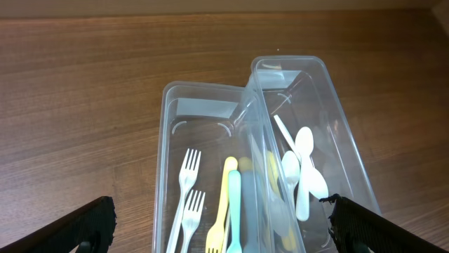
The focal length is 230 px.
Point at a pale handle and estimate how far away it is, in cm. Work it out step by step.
Pixel: (231, 162)
Opposite edges: (219, 223), (232, 157)
Span in pixels = sqrt((232 - 219)**2 + (223 - 157)**2) = 67 px
Actual span ~ 10.2 cm
Distance = focal length * actual span / span in pixels = 230 * 10.2 / 67 = 35.0 cm
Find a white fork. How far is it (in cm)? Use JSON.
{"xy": [189, 168], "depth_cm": 36.0}
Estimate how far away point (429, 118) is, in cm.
54.1
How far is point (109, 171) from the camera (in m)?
0.333
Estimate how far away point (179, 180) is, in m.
0.349
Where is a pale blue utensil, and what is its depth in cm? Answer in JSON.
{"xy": [234, 183], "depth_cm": 35.4}
